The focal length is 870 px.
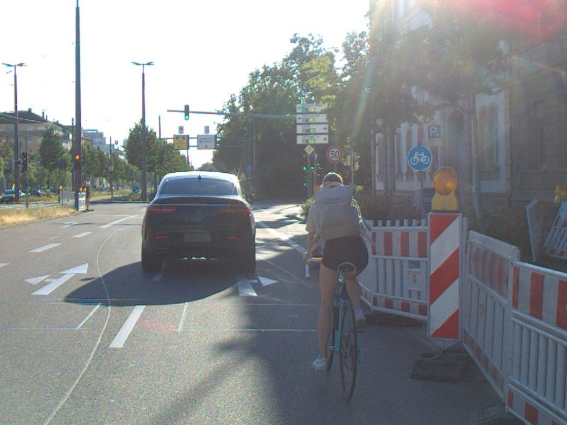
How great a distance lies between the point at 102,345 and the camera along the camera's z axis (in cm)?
822

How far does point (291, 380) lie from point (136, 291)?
611 centimetres

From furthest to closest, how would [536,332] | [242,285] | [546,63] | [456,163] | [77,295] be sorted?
[456,163] > [546,63] > [242,285] > [77,295] > [536,332]

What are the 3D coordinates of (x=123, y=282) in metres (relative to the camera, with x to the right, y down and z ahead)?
(-2.55, 1.06, 13.68)

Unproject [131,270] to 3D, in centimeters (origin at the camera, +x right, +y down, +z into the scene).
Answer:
(-275, 100, 1559)

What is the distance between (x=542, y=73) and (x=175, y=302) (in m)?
16.9

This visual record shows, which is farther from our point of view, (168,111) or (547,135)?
(168,111)

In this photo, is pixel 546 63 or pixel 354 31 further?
pixel 354 31

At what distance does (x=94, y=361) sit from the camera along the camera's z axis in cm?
736

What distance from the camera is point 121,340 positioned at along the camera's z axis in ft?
28.2

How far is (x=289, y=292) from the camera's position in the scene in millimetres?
12644

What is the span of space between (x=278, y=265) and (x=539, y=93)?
12.3m

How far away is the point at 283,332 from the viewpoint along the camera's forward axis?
363 inches

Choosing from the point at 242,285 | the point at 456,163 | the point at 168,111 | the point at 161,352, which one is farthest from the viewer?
the point at 168,111

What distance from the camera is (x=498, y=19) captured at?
18.4 metres

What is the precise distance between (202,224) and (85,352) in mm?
6436

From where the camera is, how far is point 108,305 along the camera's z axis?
11025mm

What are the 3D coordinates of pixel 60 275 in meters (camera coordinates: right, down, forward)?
(-3.81, 1.02, 14.71)

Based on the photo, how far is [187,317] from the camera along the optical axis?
1027cm

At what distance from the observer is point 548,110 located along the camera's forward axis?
2557 centimetres

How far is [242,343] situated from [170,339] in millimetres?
744

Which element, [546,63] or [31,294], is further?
[546,63]

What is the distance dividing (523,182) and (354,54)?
726 centimetres
